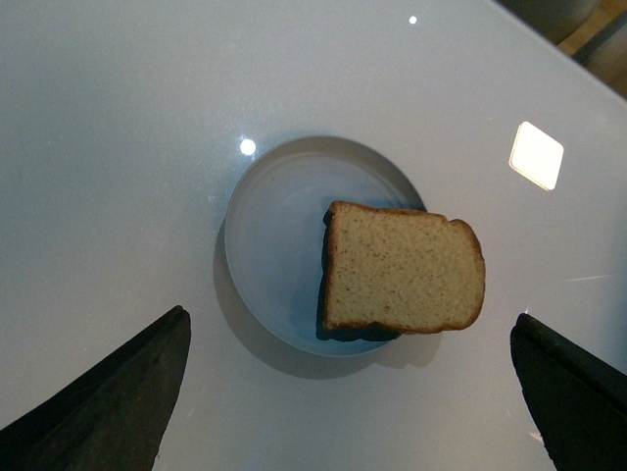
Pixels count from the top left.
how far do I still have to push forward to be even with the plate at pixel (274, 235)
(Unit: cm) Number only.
22.4
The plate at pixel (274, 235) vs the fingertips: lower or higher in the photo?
higher
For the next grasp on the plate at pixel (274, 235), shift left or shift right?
left
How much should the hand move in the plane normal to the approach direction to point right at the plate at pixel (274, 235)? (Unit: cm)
left by 4.2 / down by 9.9
